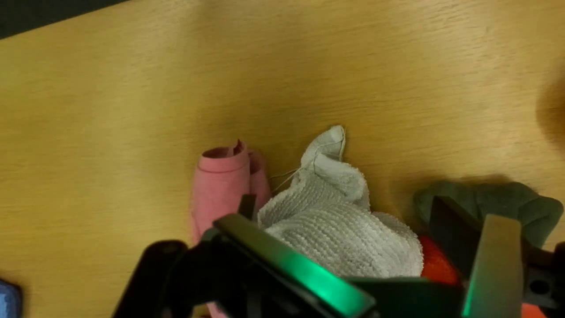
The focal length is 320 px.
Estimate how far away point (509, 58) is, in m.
0.27
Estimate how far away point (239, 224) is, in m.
0.11
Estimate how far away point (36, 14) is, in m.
0.35
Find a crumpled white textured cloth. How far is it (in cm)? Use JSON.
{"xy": [339, 230], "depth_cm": 22.3}
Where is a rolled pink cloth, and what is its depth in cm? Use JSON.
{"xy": [221, 185], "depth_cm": 26.8}
